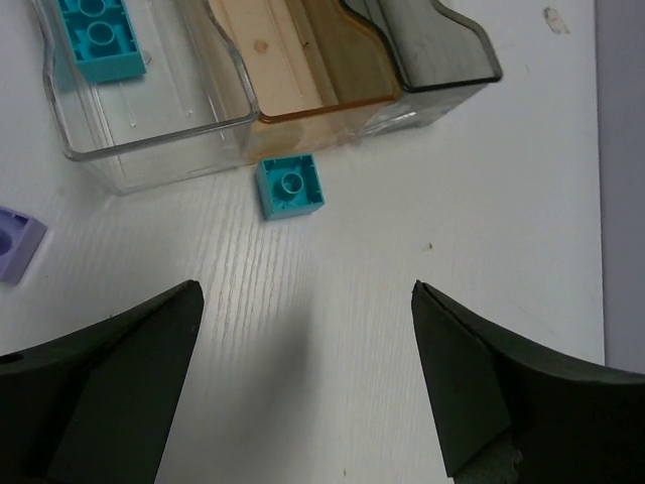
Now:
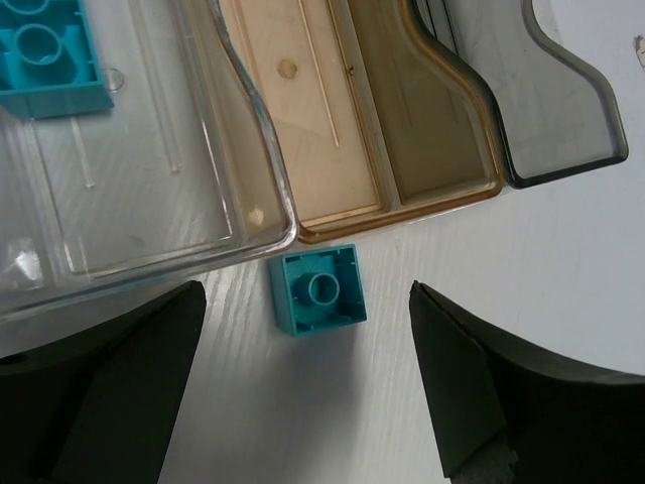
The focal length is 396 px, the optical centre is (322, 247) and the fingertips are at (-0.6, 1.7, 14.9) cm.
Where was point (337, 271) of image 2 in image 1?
[301, 171]
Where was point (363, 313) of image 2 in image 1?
[321, 198]
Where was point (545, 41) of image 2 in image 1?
[441, 8]
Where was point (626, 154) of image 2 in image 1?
[500, 75]
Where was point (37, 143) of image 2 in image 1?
[99, 99]
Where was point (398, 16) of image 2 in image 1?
[329, 1]
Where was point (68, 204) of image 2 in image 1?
[120, 136]
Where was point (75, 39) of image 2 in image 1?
[121, 32]
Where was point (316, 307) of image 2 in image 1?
[288, 195]
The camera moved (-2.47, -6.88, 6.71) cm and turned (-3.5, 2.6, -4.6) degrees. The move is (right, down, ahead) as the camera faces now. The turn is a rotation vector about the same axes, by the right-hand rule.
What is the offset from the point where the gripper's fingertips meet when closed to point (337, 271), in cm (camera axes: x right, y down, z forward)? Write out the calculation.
Match in image 1: (301, 171)
Lens distortion: small
Corrected for the turn = (301, 171) rotated by (3.5, -2.6, 4.6) degrees = (290, 143)
Shift in y = 143 − 271 = -128 px
Pixels from centre = 143 − 247 = -104 px
Depth = (focal length × move down − pixels from centre × move ahead) / shift = (396 × (-6.88) − (-104) × 6.71) / (-128) = (-2724.48 − (-697.84)) / (-128) = -2026.64 / (-128) = 15.8 cm
Right of the camera = (x − centre x) × depth / focal length = (337 − 322) × 15.8 / 396 = 0.6 cm
Down from the camera = (y − centre y) × depth / focal length = (271 − 247) × 15.8 / 396 = 1.0 cm
Offset = (right, down, depth) − fingertips = (0.6, 1.0, 15.8) − (-0.6, 1.7, 14.9) = (1.2, -0.7, 0.9) cm
Between the fingers? maybe
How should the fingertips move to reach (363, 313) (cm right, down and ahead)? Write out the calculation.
Match in image 1: (321, 198)
Lens distortion: small
Corrected for the turn = (321, 198) rotated by (3.5, -2.6, 4.6) degrees = (308, 173)
Shift in y = 173 − 313 = -140 px
Pixels from centre = 173 − 247 = -74 px
Depth = (focal length × move down − pixels from centre × move ahead) / shift = (396 × (-6.88) − (-74) × 6.71) / (-140) = (-2724.48 − (-496.54)) / (-140) = -2227.94 / (-140) = 15.9 cm
Right of the camera = (x − centre x) × depth / focal length = (363 − 322) × 15.9 / 396 = 1.6 cm
Down from the camera = (y − centre y) × depth / focal length = (313 − 247) × 15.9 / 396 = 2.7 cm
Offset = (right, down, depth) − fingertips = (1.6, 2.7, 15.9) − (-0.6, 1.7, 14.9) = (2.2, 1.0, 1.0) cm
Between the fingers? maybe
